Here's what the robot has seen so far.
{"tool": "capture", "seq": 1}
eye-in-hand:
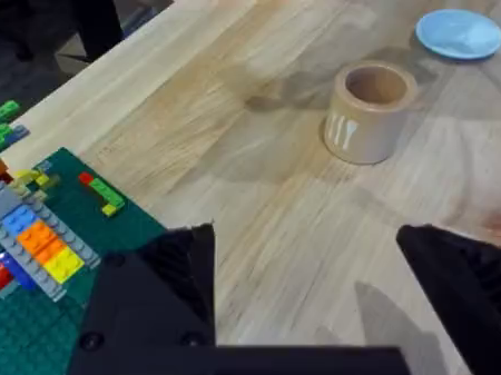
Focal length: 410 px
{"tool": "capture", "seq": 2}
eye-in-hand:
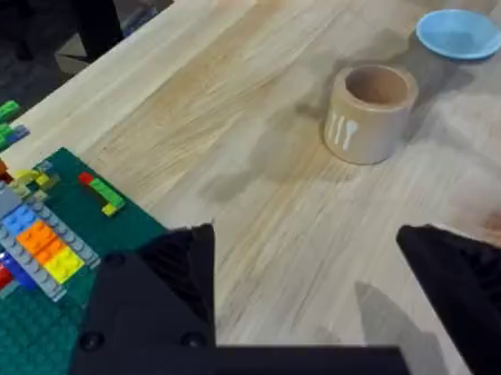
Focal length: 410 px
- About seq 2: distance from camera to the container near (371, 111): 28.3 centimeters
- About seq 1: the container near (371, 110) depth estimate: 28.3 centimeters
